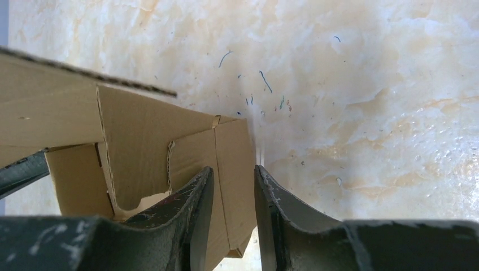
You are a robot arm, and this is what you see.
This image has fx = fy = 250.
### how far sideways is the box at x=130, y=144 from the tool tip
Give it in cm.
About 4.7 cm to the left.

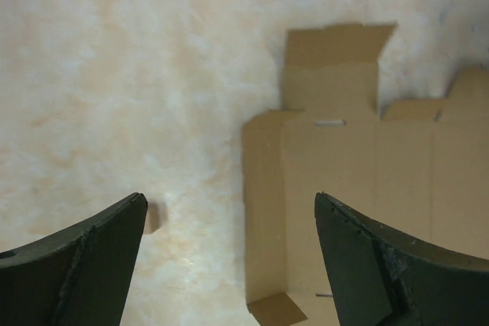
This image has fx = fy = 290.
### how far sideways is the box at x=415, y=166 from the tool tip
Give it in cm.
About 17.9 cm to the right.

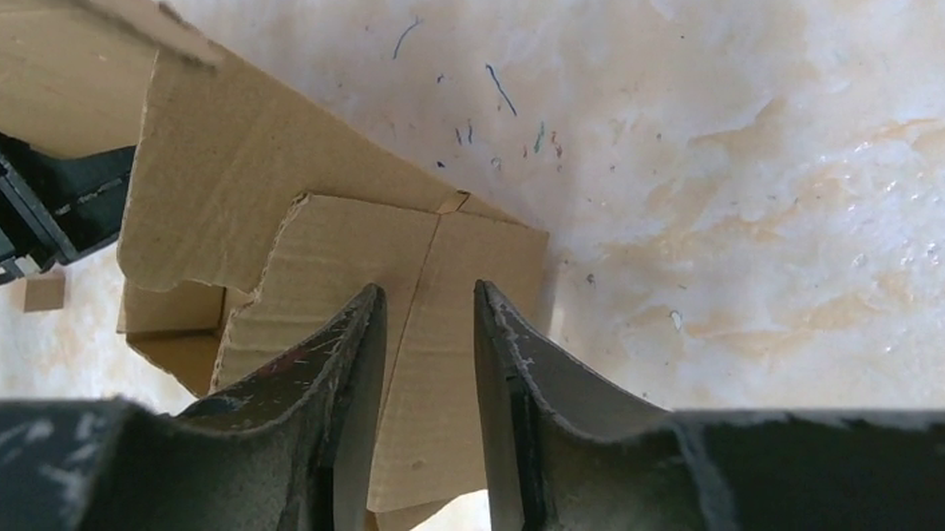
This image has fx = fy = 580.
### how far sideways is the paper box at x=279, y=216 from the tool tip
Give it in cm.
About 3.3 cm to the left.

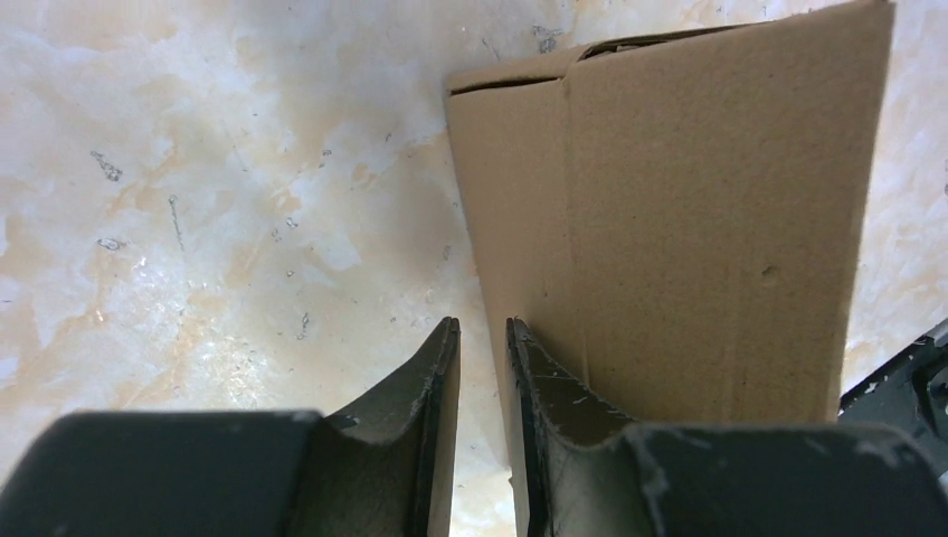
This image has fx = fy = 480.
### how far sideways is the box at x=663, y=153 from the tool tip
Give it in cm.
About 3.0 cm to the right.

